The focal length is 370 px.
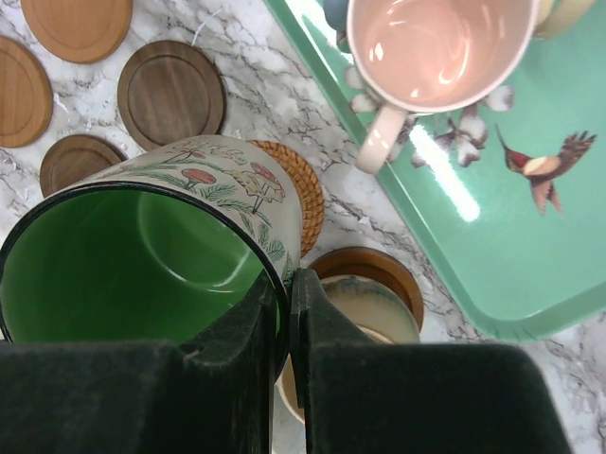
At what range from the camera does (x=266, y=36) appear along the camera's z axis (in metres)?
0.276

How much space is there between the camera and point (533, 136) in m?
0.263

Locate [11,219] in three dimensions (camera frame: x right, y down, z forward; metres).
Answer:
(-0.276, -0.008, 0.347)

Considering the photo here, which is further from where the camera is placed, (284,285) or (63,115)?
(63,115)

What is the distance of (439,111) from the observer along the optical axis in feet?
0.607

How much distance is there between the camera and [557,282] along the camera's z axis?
0.287m

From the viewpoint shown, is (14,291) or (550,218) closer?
(14,291)

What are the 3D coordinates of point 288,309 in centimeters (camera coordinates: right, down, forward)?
(-0.5, 2.5, 11.6)

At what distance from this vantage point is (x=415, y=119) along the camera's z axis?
272mm

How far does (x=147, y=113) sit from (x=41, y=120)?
9.8cm

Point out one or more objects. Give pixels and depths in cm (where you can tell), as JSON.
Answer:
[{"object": "woven coaster", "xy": [298, 189]}, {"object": "green-lined mushroom cup", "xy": [142, 255], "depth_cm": 17.7}]

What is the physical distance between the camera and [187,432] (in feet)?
0.112

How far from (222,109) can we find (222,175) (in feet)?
0.583

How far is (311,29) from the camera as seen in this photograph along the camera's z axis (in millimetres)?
267

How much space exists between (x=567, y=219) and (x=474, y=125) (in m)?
0.100

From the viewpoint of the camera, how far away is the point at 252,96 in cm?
28.8

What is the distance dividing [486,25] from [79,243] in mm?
238
